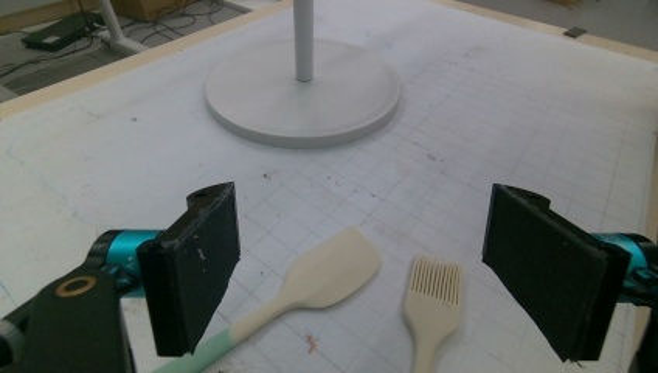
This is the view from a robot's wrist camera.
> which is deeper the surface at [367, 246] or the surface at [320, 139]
surface at [320, 139]
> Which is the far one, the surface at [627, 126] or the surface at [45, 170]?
surface at [627, 126]
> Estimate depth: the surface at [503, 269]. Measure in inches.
3.5
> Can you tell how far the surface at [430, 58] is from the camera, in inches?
17.1
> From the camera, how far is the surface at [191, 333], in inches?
2.8
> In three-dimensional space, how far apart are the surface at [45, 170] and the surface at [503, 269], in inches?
13.2
